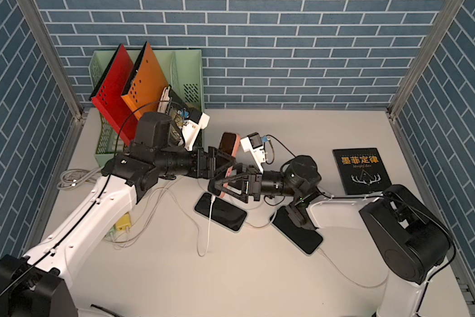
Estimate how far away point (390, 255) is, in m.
0.520
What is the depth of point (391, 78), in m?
1.171
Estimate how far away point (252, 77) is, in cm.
116.2
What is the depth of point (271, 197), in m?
0.773
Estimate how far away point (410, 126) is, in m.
1.194
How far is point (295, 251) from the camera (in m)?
0.903
